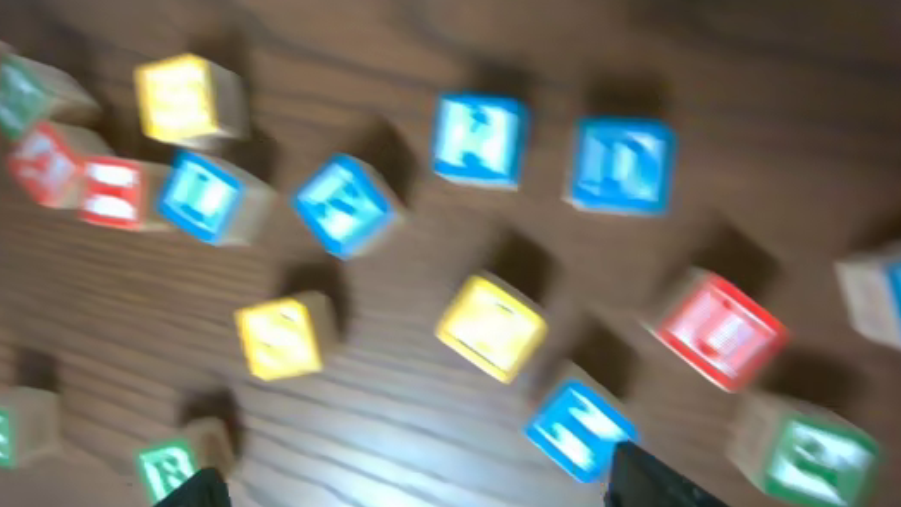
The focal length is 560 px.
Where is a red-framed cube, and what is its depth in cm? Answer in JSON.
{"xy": [719, 330], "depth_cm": 19.5}
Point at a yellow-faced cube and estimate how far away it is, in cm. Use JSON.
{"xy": [288, 329], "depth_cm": 23.3}
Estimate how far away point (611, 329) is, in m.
0.23
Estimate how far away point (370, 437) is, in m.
0.26
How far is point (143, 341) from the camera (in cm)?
28.6
